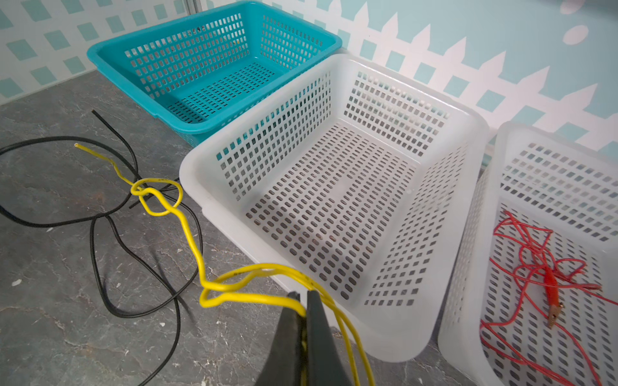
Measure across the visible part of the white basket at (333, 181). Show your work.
True span ≈ 26.5 cm
Edges: (260, 103), (454, 258)
Span in the image = √((454 − 260)² + (258 − 103)²) = 248 px
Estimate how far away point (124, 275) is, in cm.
25.5
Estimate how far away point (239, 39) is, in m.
0.500
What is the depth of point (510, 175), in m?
0.349
